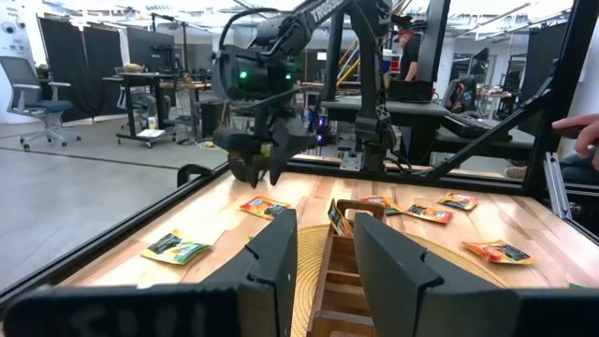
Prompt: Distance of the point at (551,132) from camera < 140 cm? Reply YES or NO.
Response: YES

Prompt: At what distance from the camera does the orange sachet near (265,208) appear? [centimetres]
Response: It's roughly 63.3 cm from the lens.

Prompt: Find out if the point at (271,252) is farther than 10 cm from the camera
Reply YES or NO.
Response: NO

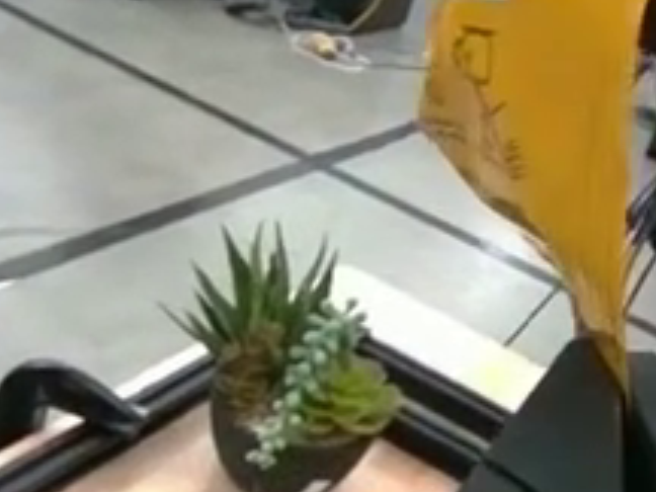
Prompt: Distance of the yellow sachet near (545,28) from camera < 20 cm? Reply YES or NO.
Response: YES

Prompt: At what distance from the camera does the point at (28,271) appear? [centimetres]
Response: It's roughly 238.6 cm from the lens.

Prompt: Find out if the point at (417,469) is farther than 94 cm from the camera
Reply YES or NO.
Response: NO

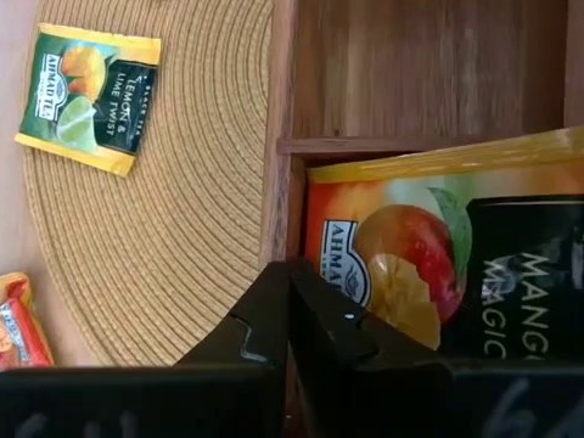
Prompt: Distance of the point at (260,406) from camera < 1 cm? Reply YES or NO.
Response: NO

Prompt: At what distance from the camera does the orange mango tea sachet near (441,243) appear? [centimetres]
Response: It's roughly 9.5 cm from the lens.

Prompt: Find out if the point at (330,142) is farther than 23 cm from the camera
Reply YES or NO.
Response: NO

